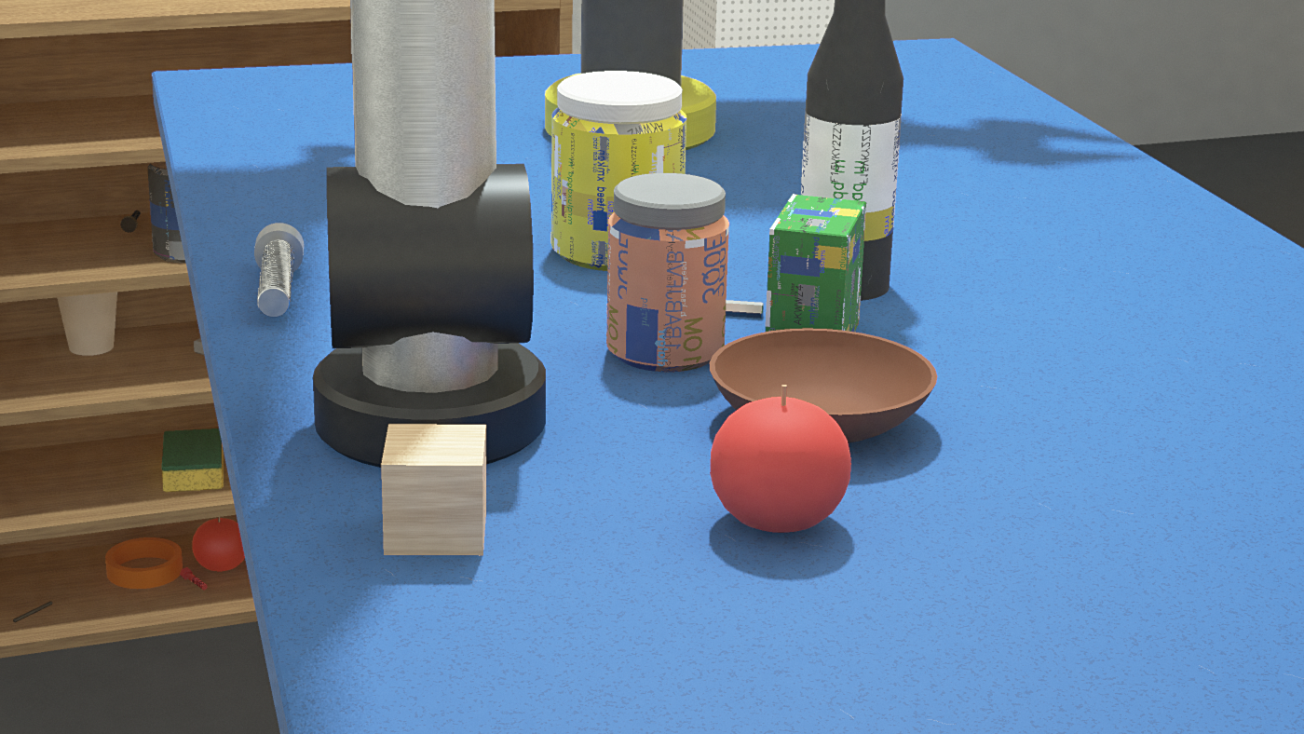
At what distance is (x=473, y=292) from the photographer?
42.51 inches

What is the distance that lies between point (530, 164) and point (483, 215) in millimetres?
538

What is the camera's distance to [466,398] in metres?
1.10

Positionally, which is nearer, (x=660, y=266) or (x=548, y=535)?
(x=548, y=535)

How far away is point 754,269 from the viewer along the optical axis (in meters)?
1.40

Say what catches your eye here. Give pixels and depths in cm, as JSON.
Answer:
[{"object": "bolt", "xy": [277, 266], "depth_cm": 131.3}, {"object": "bowl", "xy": [828, 375], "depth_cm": 120.6}]

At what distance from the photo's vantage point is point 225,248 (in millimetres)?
1417

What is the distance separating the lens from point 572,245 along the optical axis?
1.39m

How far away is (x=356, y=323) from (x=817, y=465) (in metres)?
0.25

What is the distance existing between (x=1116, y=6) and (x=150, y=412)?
252.4cm

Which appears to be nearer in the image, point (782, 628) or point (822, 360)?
point (782, 628)

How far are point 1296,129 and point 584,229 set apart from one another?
3675 millimetres

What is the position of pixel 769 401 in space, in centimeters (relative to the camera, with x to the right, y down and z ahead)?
(5.7, 1.7, 103.6)

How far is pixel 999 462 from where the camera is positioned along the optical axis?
3.702ft

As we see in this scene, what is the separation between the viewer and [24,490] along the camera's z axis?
2524mm

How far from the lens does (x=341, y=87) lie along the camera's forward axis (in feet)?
5.93

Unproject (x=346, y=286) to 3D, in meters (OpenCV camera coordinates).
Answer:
(-0.153, -0.040, 1.069)
